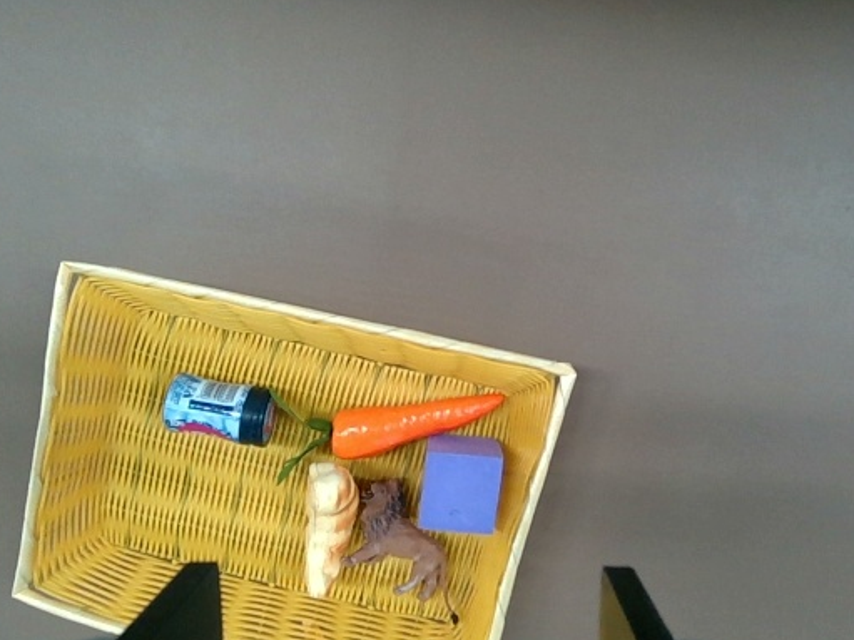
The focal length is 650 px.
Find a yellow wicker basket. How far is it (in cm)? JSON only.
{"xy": [134, 500], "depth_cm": 56.1}
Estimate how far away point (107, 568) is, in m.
0.545
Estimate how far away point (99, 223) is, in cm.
53.6
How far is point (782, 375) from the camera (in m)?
0.547
